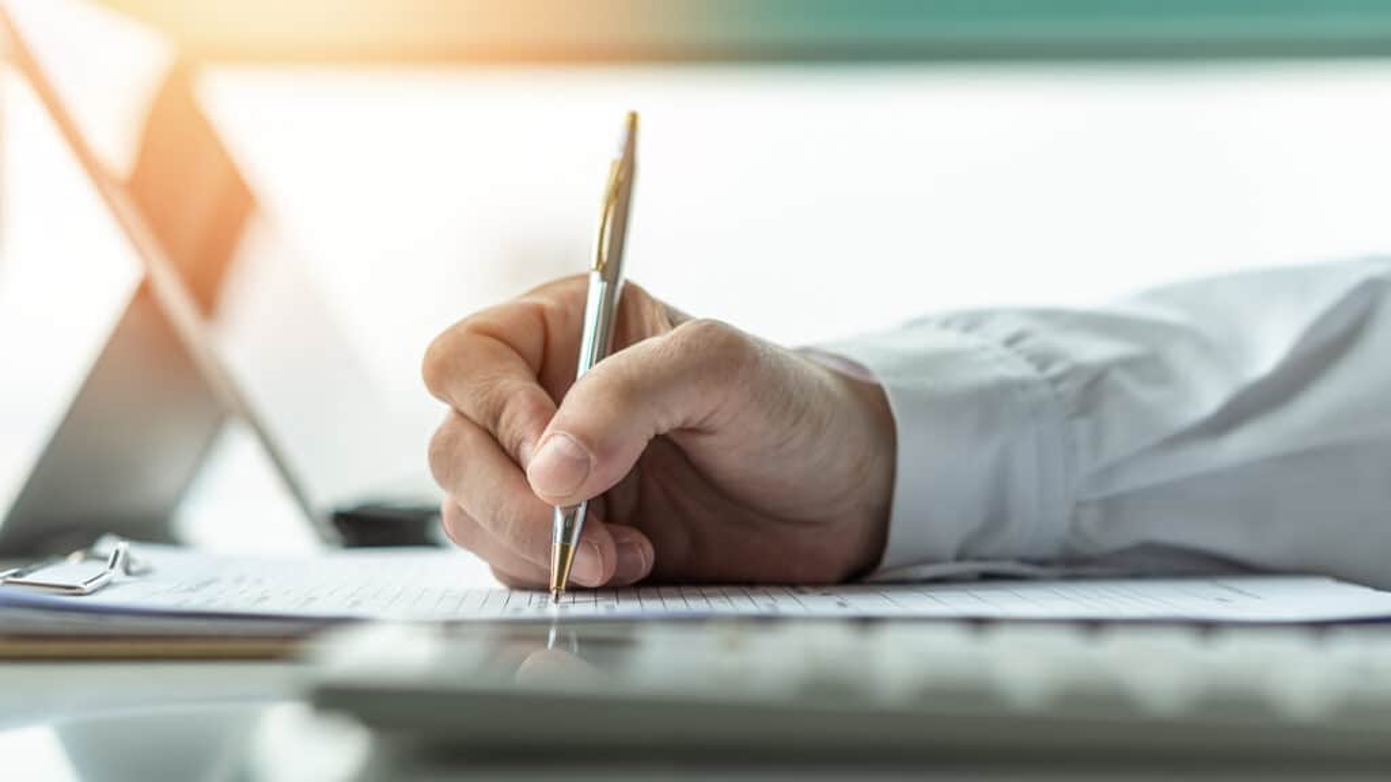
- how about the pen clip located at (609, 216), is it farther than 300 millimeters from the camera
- yes
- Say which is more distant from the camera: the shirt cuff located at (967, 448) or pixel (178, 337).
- pixel (178, 337)
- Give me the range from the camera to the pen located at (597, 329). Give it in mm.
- around 532 millimeters
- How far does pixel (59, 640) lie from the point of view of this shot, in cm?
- around 43.6 centimeters
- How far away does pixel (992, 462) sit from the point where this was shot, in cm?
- around 56.0 centimeters
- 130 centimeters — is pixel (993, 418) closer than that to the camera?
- yes
